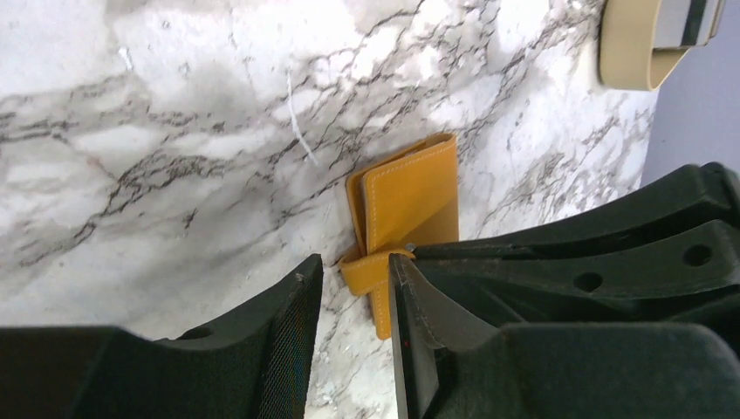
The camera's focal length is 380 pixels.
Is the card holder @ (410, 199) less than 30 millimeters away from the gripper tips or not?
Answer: No
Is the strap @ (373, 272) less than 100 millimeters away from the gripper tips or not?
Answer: Yes
